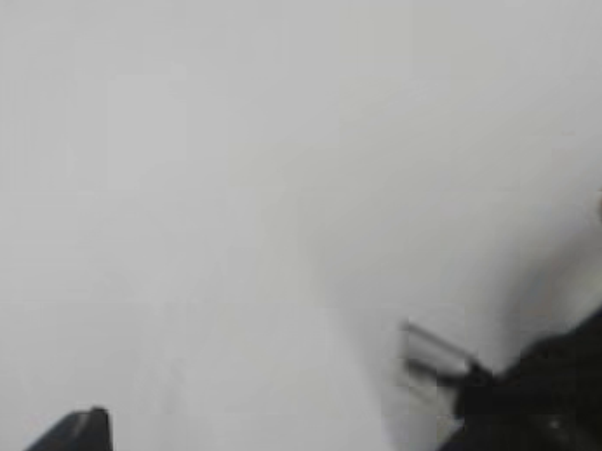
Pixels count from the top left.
How far away from the viewer does the small pale tag @ column 432, row 356 sit in meters?

The small pale tag @ column 432, row 356 sits about 0.329 m away.

What's the camera's distance to the spot at column 498, row 321 in meters?

Its depth is about 0.342 m.

Which one's further back, the spot at column 291, row 430 or the spot at column 195, row 82?

My answer is the spot at column 195, row 82.

Please tell me the depth of the spot at column 150, row 307 as seen from the camera. Give it in meters.

Somewhere near 0.319 m.

Say whether the spot at column 244, row 436 is located less than 0.54 m from the camera that shot this. Write 1 for yes and 0 for no.

1

Tell me the distance from the viewpoint to the spot at column 580, row 230. Give it in meters.

I'd say 0.375 m.

How far away does the spot at column 227, row 201 sit from the point where this was shot in meters?

Estimated at 0.351 m.

